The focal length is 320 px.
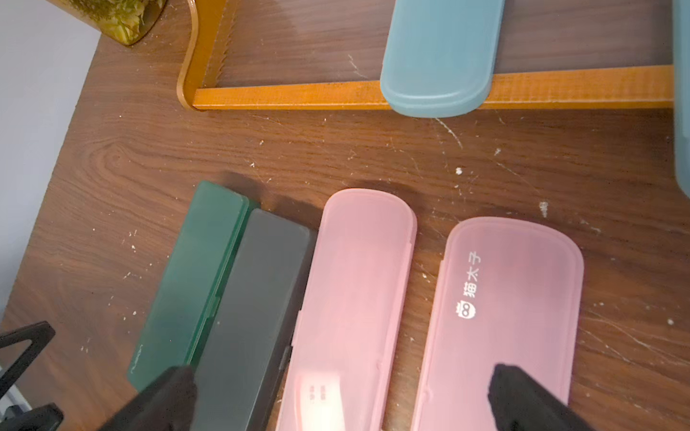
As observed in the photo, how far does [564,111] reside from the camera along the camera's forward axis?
21.6 cm

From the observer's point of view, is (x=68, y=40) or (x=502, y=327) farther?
(x=68, y=40)

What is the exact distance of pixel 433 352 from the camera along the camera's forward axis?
0.205m

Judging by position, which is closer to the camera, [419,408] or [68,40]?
[419,408]

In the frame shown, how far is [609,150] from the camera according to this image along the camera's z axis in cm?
20.2

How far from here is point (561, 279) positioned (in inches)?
7.25

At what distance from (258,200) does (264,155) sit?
0.144ft

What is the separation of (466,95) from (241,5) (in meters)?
0.309

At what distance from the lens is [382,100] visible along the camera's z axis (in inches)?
9.69

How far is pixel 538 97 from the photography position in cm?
20.1

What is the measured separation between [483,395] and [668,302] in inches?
4.14

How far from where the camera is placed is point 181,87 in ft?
1.136

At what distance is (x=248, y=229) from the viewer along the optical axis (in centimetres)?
27.6

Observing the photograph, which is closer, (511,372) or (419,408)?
(511,372)

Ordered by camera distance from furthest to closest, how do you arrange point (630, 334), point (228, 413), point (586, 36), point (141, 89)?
point (141, 89), point (228, 413), point (586, 36), point (630, 334)

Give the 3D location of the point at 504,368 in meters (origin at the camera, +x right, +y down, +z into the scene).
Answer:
(0.043, 0.039, 0.092)

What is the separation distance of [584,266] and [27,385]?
0.649 meters

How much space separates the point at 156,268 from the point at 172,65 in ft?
0.868

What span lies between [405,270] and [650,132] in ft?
0.526

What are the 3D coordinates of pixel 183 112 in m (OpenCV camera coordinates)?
(-0.207, -0.124, 0.397)

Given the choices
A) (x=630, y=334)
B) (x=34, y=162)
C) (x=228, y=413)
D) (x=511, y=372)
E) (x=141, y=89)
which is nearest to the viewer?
(x=511, y=372)

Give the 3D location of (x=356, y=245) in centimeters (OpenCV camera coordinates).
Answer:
(0.8, 2.0, 23.9)

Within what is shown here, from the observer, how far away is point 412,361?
225mm
